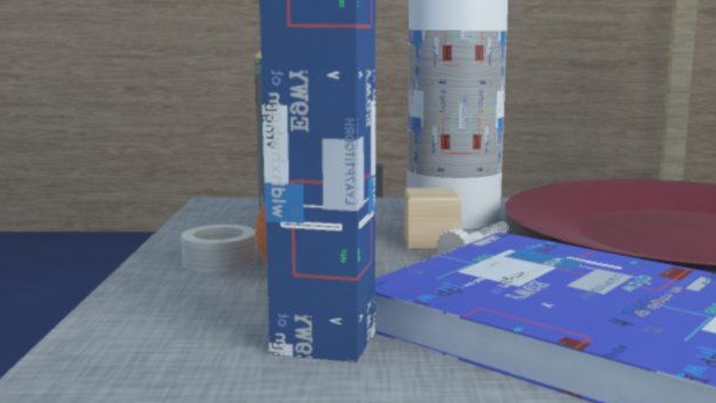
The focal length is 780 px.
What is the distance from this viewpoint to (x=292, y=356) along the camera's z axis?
1.200ft

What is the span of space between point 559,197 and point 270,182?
0.357 meters

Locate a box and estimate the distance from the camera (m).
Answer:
(319, 123), 0.338 m

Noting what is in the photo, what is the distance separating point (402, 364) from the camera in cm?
35.6

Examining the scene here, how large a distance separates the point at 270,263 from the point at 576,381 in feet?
0.474

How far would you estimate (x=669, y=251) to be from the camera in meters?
0.515

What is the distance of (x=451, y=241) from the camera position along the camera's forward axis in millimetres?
496

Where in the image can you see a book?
[633, 336]

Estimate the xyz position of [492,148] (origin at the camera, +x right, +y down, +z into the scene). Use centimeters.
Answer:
(10.4, -4.1, 59.1)

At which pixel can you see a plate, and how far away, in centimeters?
(700,224), 58.8 centimeters

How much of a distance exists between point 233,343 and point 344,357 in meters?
0.060

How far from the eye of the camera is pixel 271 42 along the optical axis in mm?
336

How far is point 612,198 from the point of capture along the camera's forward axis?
2.142 feet

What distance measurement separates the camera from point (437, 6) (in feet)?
1.847

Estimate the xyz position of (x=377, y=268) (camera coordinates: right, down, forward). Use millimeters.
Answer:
(12, 43, 499)

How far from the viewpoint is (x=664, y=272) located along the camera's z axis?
0.414 metres
